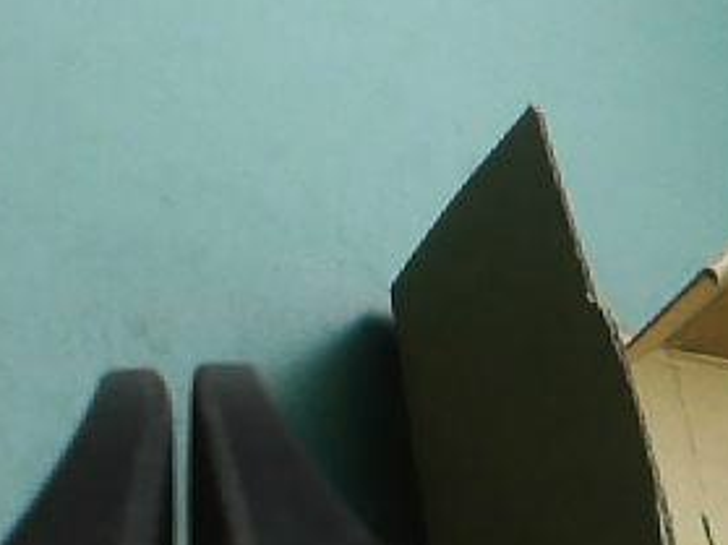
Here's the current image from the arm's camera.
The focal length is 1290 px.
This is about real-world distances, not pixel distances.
Operator: What distance separates the point at (x=377, y=110) from the point at (x=718, y=389)?
Robot: I'd say 14.9 centimetres.
Operator: Work out how far the point at (x=345, y=483) is from the point at (x=624, y=196).
Robot: I'd say 19.7 centimetres.
Operator: How far is the point at (x=726, y=16) from where the picture was taken?
Robot: I'd estimate 63.5 centimetres.
Operator: What depth would a depth sensor at the camera report for the point at (x=635, y=267)?
Robot: Somewhere near 49.8 centimetres.
Operator: Which object, the point at (x=718, y=389) or the point at (x=345, y=483), has more distance to the camera?
Robot: The point at (x=718, y=389) is the farther one.
